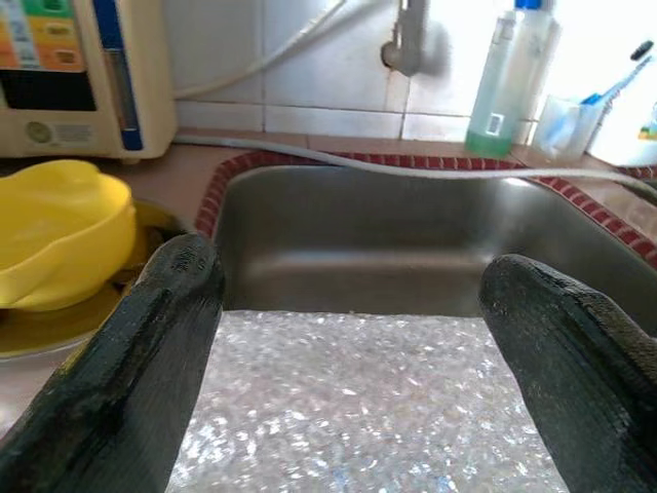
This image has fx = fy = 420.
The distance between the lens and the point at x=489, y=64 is 0.514 meters.
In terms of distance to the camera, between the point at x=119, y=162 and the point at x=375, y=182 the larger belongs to the point at x=375, y=182.
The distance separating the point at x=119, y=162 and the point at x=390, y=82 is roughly 0.351 meters.
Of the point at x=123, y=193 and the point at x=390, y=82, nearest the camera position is the point at x=123, y=193.
